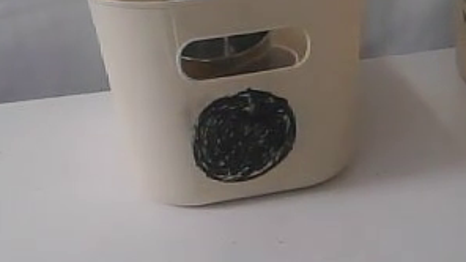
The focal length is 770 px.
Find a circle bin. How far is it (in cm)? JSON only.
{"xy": [229, 131], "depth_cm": 48.7}
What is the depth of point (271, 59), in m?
0.495
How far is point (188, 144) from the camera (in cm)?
48.9
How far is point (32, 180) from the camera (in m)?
0.583
